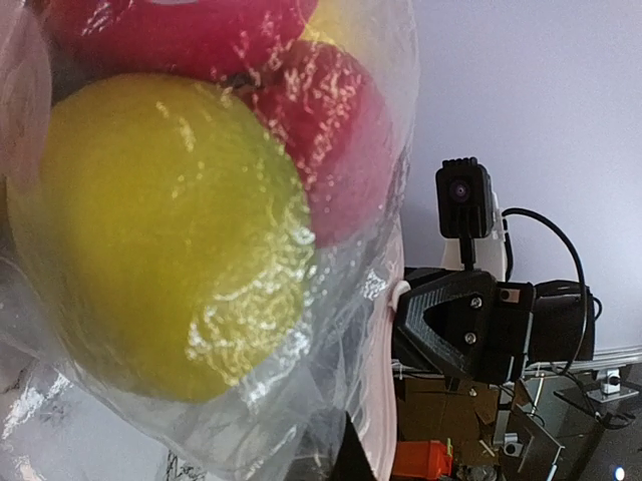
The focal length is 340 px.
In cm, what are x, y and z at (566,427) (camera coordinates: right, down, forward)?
(243.0, 182.9, 251.4)

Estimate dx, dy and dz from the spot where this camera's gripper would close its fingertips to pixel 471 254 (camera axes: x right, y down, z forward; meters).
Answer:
(0.098, -0.048, 0.125)

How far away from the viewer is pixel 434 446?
23.86 inches

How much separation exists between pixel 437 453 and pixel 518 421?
25.6cm

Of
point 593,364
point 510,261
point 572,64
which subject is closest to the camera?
point 510,261

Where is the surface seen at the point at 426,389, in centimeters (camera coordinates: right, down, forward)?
(70.4, 100.2, 218.2)

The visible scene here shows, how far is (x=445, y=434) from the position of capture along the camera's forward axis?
2.282 metres

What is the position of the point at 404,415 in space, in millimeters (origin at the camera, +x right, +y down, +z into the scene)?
(590, 1275, 2314)

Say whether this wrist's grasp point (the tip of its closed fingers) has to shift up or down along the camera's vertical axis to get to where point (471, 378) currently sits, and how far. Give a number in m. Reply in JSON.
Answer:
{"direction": "down", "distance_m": 0.026}

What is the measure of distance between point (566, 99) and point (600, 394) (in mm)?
650

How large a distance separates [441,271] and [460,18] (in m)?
0.511

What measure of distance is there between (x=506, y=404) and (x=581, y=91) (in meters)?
0.673

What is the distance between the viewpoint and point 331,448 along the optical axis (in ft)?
0.235

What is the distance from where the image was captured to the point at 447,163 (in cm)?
21.6

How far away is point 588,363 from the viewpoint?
58.3cm

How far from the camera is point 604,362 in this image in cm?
56.8

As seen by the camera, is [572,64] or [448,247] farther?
[572,64]

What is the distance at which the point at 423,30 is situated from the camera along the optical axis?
1.610 feet

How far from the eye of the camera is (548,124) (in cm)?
48.4

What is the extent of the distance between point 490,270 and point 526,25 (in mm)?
514

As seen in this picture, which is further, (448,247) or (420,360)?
(448,247)

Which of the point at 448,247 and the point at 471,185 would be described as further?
the point at 448,247

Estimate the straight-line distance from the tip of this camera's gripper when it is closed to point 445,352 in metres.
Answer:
0.097

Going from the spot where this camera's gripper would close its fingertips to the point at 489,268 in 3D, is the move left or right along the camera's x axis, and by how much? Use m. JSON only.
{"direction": "right", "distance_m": 0.112}

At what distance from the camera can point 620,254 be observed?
51.0 cm

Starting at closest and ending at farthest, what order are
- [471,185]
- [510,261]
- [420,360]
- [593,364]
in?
[420,360]
[471,185]
[510,261]
[593,364]

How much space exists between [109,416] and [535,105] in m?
0.669
